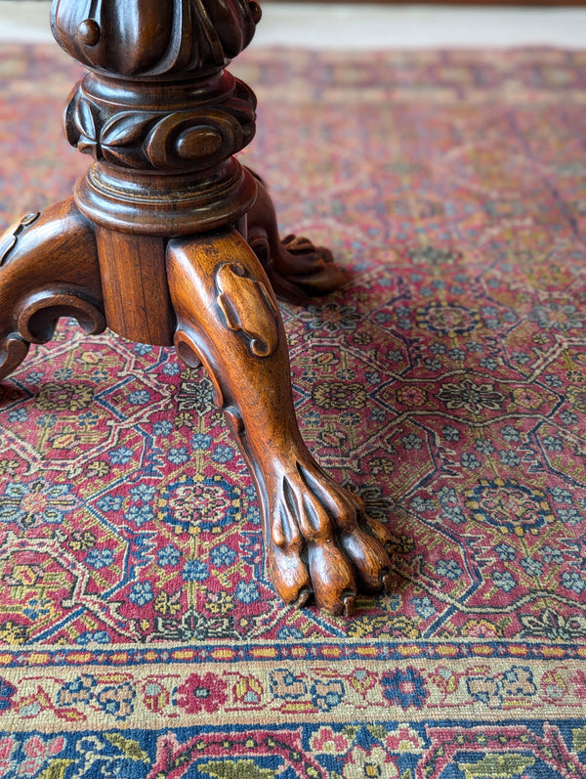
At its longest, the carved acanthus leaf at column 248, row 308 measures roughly nine centimetres.
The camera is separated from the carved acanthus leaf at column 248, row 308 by one hundred seventeen centimetres.
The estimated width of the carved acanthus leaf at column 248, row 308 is five centimetres.
